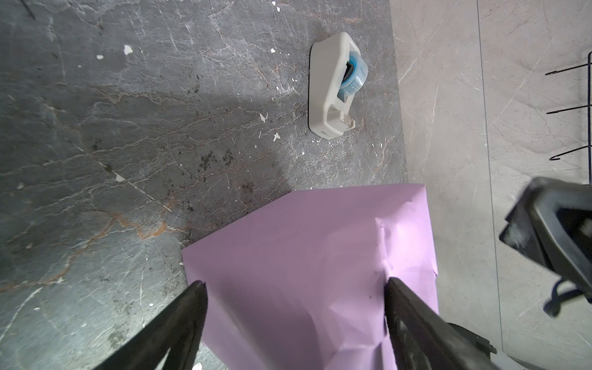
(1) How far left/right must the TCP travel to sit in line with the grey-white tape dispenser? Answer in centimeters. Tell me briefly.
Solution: About 5 centimeters to the right, I think.
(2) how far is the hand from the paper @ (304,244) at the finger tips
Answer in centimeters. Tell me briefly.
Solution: Close to 2 centimeters.
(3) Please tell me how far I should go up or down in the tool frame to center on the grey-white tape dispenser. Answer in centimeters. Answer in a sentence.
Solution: Shift 6 centimeters up to line up.
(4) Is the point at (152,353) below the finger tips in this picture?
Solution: Yes.
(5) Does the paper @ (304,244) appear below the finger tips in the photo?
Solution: No.
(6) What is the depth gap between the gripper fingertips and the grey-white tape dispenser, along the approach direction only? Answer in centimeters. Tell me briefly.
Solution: 21 centimeters more.
